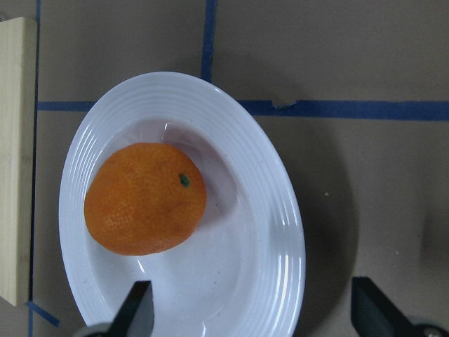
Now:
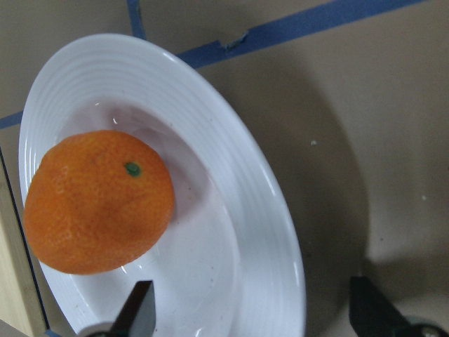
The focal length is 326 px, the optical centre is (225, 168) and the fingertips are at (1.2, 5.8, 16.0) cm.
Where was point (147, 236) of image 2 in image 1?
[183, 234]
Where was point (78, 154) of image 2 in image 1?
[149, 160]
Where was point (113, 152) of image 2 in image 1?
[173, 164]
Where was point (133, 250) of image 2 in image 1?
[168, 243]
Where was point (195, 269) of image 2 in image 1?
[202, 271]
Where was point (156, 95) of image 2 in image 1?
[217, 128]
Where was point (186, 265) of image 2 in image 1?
[195, 266]
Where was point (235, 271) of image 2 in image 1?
[240, 279]
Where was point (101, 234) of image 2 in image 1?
[154, 225]
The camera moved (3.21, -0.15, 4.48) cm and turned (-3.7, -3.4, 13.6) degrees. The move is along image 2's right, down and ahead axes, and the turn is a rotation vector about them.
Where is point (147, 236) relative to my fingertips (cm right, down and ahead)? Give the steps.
Same point in image 1: (183, 234)
Lens distortion: small
Without the rotation = (183, 234) rotated by (3.7, 3.4, -13.6) degrees = (217, 218)
Shift in x = 217 - 147 = 70 px
Pixels from centre = 217 - 225 = -8 px
Depth = (focal length · move right - pixels from centre · move ahead) / shift = (326 · 3.21 - (-8) · 4.48) / 70 = (1046.46 - (-35.84)) / 70 = 1082.3 / 70 = 15.5 cm
Right of the camera = (x - centre x) · depth / focal length = (147 - 225) · 15.5 / 326 = -3.7 cm
Down from the camera = (y - centre y) · depth / focal length = (236 - 168) · 15.5 / 326 = 3.2 cm
Offset = (right, down, depth) - fingertips = (-3.7, 3.2, 15.5) - (1.2, 5.8, 16.0) = (-4.9, -2.6, -0.5) cm
Between the fingers? no
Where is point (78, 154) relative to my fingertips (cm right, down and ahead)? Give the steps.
Same point in image 1: (149, 160)
Lens distortion: small
Without the rotation = (149, 160) rotated by (3.7, 3.4, -13.6) degrees = (167, 155)
Shift in x = 167 - 78 = 89 px
Pixels from centre = 167 - 225 = -58 px
Depth = (focal length · move right - pixels from centre · move ahead) / shift = (326 · 3.21 - (-58) · 4.48) / 89 = (1046.46 - (-259.84)) / 89 = 1306.3 / 89 = 14.7 cm
Right of the camera = (x - centre x) · depth / focal length = (78 - 225) · 14.7 / 326 = -6.6 cm
Down from the camera = (y - centre y) · depth / focal length = (154 - 168) · 14.7 / 326 = -0.6 cm
Offset = (right, down, depth) - fingertips = (-6.6, -0.6, 14.7) - (1.2, 5.8, 16.0) = (-7.8, -6.4, -1.3) cm
Between the fingers? no
